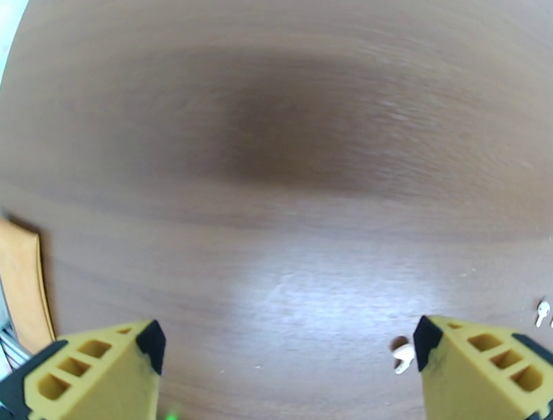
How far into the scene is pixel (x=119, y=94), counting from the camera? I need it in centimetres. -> 18.2 cm.
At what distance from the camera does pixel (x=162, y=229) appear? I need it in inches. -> 7.6 in.
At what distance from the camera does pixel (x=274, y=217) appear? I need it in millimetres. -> 188 mm.
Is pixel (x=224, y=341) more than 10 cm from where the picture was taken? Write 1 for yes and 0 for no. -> 1
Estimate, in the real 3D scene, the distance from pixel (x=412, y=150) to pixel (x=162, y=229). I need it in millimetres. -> 179 mm.
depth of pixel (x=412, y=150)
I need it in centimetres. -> 17.8 cm.
